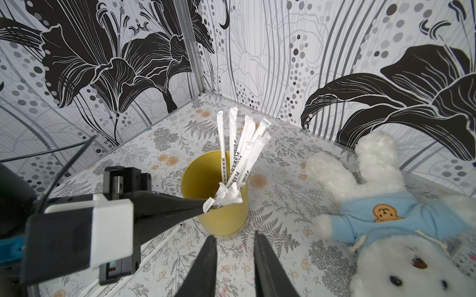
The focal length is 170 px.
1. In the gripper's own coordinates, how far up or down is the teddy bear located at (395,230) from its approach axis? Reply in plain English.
Shift 0.131 m down.
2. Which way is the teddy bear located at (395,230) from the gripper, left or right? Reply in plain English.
Looks like right.
